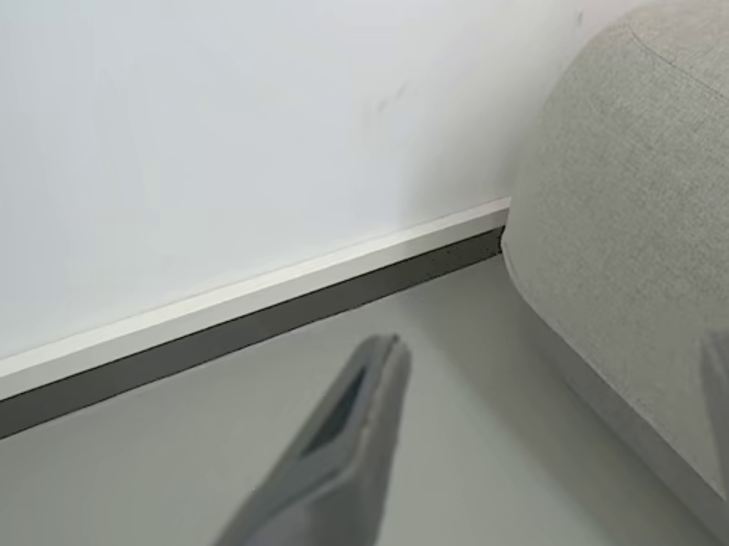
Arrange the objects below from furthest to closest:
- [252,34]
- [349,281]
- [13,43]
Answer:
[349,281], [252,34], [13,43]

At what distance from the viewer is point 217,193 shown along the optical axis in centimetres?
56.1

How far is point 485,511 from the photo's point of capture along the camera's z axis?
21.55 inches

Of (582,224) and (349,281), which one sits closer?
(582,224)

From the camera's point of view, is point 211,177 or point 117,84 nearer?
point 117,84

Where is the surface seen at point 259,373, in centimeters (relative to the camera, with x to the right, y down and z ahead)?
(-8.4, 8.5, 64.5)

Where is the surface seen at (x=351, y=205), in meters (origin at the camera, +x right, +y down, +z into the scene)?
(-0.008, -0.058, 0.633)

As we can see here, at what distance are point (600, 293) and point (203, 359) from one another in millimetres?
342

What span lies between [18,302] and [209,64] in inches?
8.04

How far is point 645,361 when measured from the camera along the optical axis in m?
0.46

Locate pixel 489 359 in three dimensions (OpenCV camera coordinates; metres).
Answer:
(0.116, 0.081, 0.664)

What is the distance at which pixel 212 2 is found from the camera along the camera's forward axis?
47.0 cm

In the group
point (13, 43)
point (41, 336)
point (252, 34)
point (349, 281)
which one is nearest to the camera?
point (13, 43)

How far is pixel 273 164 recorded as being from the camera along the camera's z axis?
567mm

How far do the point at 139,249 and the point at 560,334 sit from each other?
1.034 ft

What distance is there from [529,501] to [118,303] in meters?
0.34

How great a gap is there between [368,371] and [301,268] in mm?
546

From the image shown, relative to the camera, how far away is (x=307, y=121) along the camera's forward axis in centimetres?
55.7

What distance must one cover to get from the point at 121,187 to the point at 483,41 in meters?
0.29

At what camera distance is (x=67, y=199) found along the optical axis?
1.664 ft

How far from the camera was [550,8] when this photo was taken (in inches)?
23.72

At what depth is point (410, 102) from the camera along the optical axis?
1.947 feet
